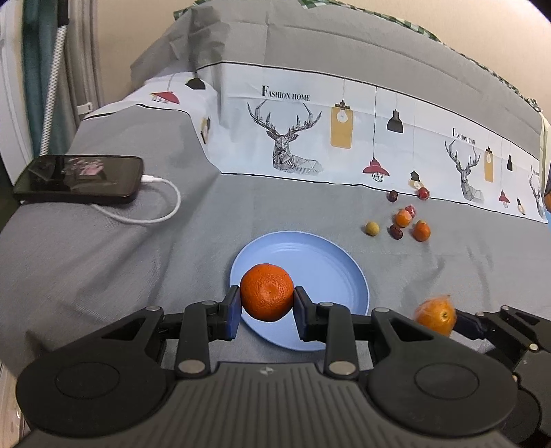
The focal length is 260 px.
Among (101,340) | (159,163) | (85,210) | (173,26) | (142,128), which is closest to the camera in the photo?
(101,340)

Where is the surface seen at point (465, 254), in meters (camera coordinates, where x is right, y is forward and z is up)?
(0.461, 0.470, -0.058)

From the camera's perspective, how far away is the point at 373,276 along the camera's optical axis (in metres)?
0.405

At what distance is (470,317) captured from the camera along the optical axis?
150 millimetres

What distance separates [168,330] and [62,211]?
210mm

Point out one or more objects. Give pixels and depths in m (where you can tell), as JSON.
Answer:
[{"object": "white cable", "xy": [154, 221]}, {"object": "deer-print backrest", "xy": [286, 138], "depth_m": 0.629}, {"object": "dark orange tangerine", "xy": [267, 291], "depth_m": 0.139}, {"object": "black phone", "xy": [79, 179], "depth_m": 0.221}, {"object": "blue plate", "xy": [327, 272], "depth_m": 0.390}]

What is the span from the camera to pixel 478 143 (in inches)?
25.33

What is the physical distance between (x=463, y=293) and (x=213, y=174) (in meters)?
0.566

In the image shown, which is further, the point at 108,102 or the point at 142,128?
the point at 108,102

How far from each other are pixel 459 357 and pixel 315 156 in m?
0.625

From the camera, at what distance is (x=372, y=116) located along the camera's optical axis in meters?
0.624

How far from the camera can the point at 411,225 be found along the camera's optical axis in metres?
0.518

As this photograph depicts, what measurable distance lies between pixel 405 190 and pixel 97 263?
2.271 feet

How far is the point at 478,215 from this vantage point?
23.44 inches

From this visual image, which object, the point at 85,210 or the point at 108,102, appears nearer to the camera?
the point at 85,210

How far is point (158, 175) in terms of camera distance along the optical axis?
0.994ft

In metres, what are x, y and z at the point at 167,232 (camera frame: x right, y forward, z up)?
(-0.134, 0.320, -0.003)

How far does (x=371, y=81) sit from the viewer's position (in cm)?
58.9
